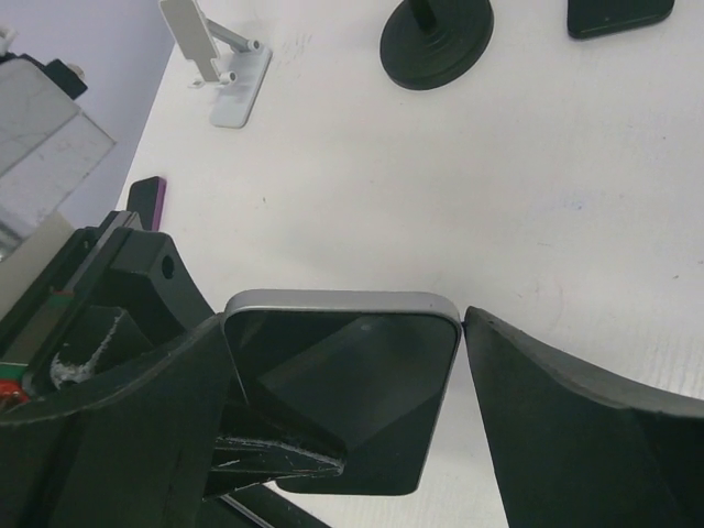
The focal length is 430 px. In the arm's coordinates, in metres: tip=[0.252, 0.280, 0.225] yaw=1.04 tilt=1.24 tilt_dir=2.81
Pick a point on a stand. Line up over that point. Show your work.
Stand: at (433, 39)
Where the gripper would land: (349, 320)
Error right in the picture ≈ -0.017 m (measured in the arm's xy plane; from this camera angle, the point appears right of the landing spot)
Error up in the picture ≈ 0.300 m
Picture right, in the arm's axes = (cos(yaw), sin(yaw)) = (cos(1.04), sin(1.04)) = (0.506, 0.862)
Picture up, in the arm's axes = (-sin(yaw), cos(yaw)) = (-0.862, 0.506)
Move = error right * picture right + error up * picture up = -0.017 * (0.506, 0.862) + 0.300 * (-0.862, 0.506) = (-0.267, 0.137) m
New position = tip + move = (0.252, 0.280) + (-0.267, 0.137) = (-0.015, 0.417) m
Distance to move = sqrt((-0.267)^2 + 0.137^2) = 0.300 m
Lined up to begin with (within 0.02 m)? 0.300 >= 0.02, so no
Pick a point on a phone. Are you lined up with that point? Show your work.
Phone: at (590, 17)
Where the gripper would land: (349, 320)
Error right in the picture ≈ 0.109 m
Error up in the picture ≈ 0.269 m
Picture right, in the arm's axes = (cos(yaw), sin(yaw)) = (cos(1.04), sin(1.04)) = (0.506, 0.862)
Picture up, in the arm's axes = (-sin(yaw), cos(yaw)) = (-0.862, 0.506)
Move = error right * picture right + error up * picture up = 0.109 * (0.506, 0.862) + 0.269 * (-0.862, 0.506) = (-0.177, 0.230) m
New position = tip + move = (0.252, 0.280) + (-0.177, 0.230) = (0.075, 0.510) m
Distance to move = sqrt((-0.177)^2 + 0.230^2) = 0.290 m
Lined up (within 0.02 m)? 0.290 >= 0.02, so no
